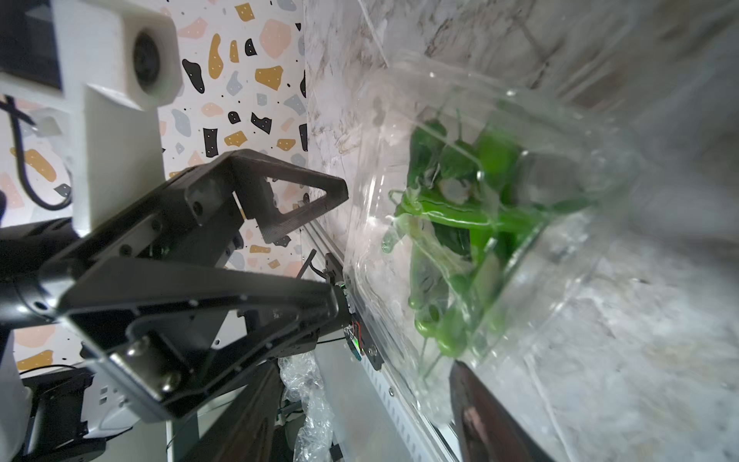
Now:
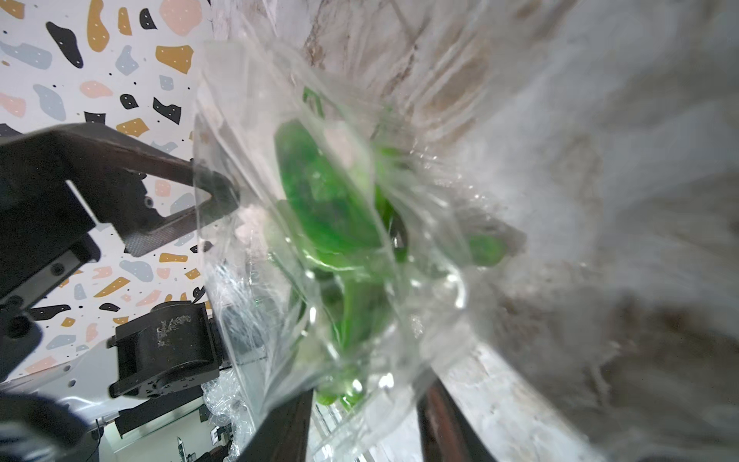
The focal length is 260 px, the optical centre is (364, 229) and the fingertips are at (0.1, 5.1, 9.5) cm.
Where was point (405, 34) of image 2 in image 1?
[536, 53]
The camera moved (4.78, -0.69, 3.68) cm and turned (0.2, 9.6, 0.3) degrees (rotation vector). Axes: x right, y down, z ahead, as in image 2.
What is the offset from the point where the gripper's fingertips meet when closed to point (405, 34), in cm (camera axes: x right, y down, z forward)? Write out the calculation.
In image 1: (536, 53)
Lens distortion: small
Corrected for the turn = (536, 53) rotated by (-0.2, -9.6, -0.3) degrees = (478, 69)
Parallax in x = 478 − 405 = 73 px
Pixels from centre = 478 − 364 = 114 px
Depth = (focal length × move right − pixels from centre × move ahead) / parallax = (260 × 4.78 − 114 × 3.68) / 73 = (1242.8 − 419.52) / 73 = 823.28 / 73 = 11.3 cm
Right of the camera ≈ 1.8 cm
Down from the camera ≈ -8.0 cm
From the fingertips = (right, down, depth) − fingertips = (1.8, -8.0, 11.3) − (0.1, 5.1, 9.5) = (1.7, -13.1, 1.8) cm
Between the fingers? no
